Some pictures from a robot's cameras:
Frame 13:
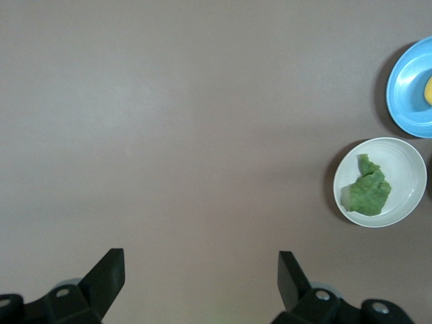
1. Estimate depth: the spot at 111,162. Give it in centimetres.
55.8 cm
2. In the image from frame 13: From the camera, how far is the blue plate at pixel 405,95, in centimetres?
52.7 cm
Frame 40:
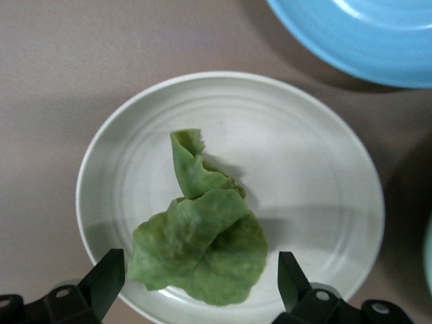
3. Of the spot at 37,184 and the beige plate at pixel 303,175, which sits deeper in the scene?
the spot at 37,184
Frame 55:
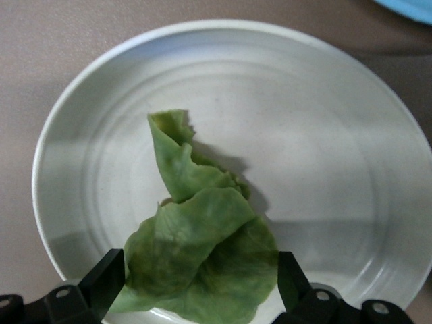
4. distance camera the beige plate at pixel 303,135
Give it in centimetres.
12.5 cm
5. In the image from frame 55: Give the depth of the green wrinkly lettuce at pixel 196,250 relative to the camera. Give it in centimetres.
12.7 cm
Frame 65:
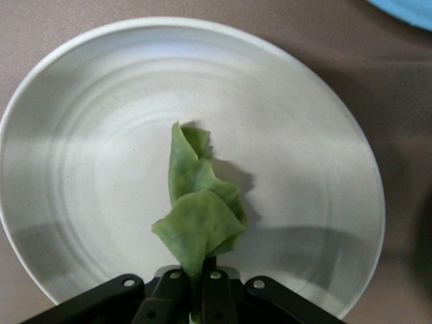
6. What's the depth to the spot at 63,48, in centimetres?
10.3 cm
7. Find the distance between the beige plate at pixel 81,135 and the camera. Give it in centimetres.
13.5 cm
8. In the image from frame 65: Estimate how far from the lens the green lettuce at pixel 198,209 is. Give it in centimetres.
12.4 cm
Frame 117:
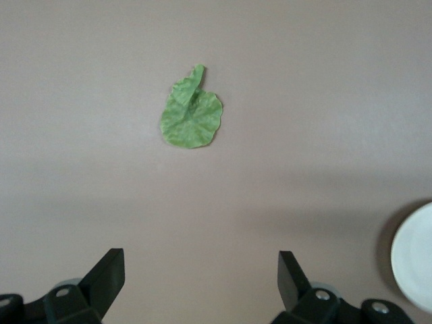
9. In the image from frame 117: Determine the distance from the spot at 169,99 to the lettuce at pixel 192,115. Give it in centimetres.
4.9 cm
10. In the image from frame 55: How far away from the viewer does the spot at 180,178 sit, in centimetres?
12.8 cm
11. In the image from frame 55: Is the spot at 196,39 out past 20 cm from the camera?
no
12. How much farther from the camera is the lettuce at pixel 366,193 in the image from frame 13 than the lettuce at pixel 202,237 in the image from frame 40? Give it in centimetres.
37.9 cm
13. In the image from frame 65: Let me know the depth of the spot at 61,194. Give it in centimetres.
14.6 cm
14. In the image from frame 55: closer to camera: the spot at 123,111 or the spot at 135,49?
the spot at 135,49
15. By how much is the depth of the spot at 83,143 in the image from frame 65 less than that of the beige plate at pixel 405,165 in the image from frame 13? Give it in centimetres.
42.1 cm
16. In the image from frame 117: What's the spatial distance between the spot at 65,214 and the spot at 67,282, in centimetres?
13.5 cm
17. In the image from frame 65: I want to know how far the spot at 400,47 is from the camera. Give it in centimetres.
11.0 cm
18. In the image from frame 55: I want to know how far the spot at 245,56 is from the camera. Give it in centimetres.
10.8 cm
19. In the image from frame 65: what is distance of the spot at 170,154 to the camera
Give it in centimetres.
13.2 cm
